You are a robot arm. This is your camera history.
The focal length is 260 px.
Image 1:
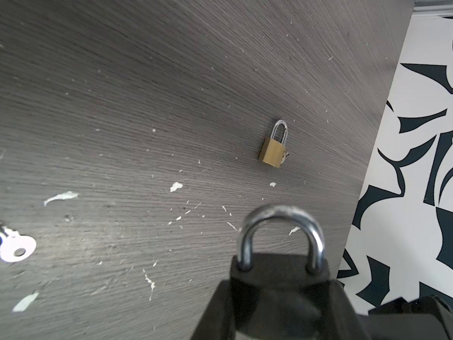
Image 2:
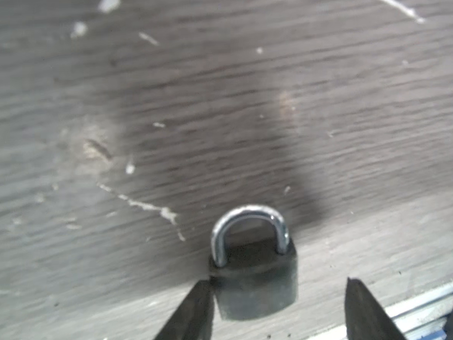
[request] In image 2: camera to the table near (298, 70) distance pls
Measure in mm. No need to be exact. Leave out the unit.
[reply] 68
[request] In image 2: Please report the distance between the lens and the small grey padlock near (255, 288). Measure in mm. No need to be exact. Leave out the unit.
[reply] 96
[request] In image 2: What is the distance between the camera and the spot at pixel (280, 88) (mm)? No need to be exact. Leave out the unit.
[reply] 70
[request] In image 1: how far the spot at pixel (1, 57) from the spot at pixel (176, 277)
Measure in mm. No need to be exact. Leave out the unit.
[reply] 194
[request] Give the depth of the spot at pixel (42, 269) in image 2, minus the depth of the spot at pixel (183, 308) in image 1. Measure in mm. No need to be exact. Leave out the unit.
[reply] -182
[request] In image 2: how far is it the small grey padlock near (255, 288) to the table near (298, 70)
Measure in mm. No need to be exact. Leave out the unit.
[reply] 72
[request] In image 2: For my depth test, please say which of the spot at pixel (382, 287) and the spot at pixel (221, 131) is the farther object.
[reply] spot at pixel (382, 287)
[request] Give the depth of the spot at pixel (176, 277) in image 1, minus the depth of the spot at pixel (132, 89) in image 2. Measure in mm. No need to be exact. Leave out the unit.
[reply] 192
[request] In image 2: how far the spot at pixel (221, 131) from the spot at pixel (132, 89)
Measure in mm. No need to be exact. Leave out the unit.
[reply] 24
